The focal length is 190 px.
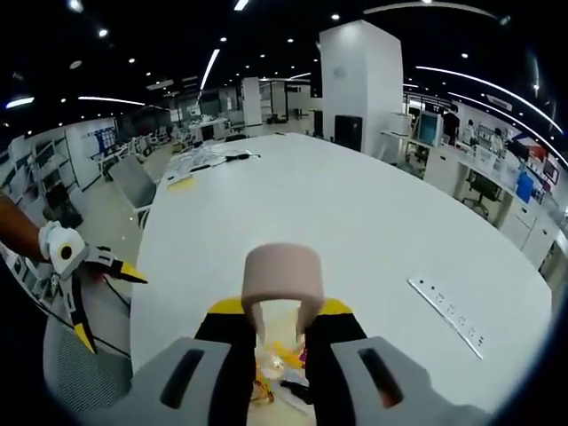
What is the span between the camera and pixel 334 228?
1.603 ft

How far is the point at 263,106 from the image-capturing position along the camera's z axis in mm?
5747

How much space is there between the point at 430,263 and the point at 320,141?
1218 mm

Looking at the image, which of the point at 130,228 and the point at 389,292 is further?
the point at 130,228

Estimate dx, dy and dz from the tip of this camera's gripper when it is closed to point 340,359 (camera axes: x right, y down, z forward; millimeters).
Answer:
(7, -9, -83)

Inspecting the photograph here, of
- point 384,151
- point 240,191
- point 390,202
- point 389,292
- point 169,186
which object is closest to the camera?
point 389,292

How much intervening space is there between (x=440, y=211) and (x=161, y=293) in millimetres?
893

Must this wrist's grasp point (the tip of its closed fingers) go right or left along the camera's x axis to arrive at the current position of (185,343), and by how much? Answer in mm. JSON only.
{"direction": "left", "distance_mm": 48}

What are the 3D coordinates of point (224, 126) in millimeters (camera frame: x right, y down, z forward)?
(-1753, -2706, 5083)

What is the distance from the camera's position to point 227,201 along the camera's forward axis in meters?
0.641

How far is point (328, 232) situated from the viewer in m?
0.474

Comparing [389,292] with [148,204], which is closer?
[389,292]

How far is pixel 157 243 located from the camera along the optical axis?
46.0 centimetres

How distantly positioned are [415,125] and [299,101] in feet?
15.998

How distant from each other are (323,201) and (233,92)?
23.692 feet

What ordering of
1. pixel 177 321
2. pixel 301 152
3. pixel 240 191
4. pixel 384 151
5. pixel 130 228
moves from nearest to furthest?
pixel 177 321, pixel 240 191, pixel 301 152, pixel 130 228, pixel 384 151

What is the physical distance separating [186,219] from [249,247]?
265mm

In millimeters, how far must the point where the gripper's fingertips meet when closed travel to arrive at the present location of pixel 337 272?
270

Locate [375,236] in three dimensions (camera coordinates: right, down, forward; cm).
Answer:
(24.6, 5.5, 44.7)

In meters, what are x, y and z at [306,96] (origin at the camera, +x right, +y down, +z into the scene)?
(0.856, -4.104, 5.509)

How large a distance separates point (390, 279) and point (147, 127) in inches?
317.60

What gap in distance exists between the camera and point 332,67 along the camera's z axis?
2.306 meters

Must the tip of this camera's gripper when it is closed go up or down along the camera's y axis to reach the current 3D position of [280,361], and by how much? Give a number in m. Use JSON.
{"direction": "down", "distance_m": 0.153}

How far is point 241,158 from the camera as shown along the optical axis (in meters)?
1.052

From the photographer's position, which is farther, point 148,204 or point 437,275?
point 148,204

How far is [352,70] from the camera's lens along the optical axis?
2026 mm

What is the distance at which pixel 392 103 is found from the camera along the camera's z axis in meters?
2.263
